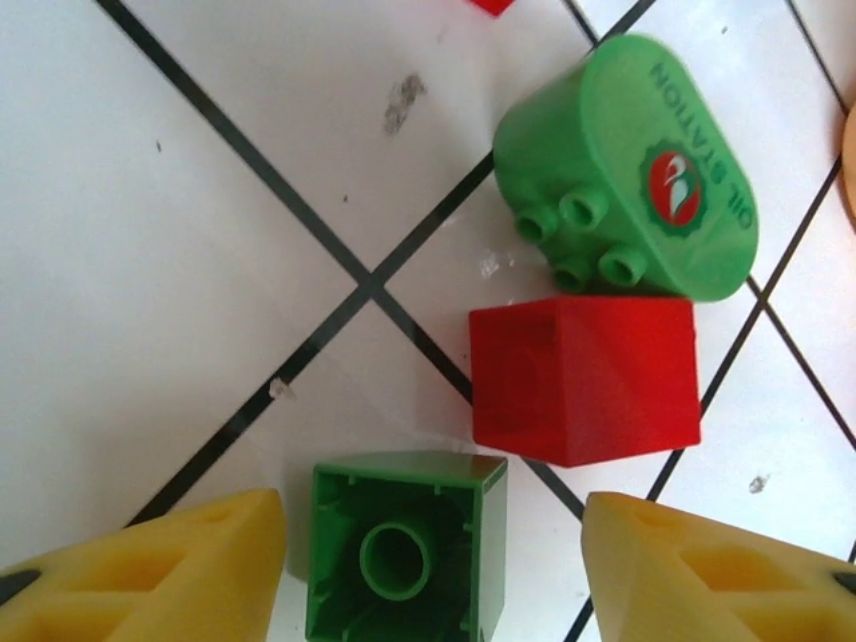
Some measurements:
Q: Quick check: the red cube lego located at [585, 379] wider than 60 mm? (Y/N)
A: N
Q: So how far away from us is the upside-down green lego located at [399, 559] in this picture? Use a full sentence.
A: The z-distance from the camera to the upside-down green lego located at [399, 559] is 93 mm.
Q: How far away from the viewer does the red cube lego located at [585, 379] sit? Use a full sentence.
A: The range from the camera to the red cube lego located at [585, 379] is 99 mm.
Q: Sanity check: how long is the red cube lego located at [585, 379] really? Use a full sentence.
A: Physically, the red cube lego located at [585, 379] is about 48 mm in length.
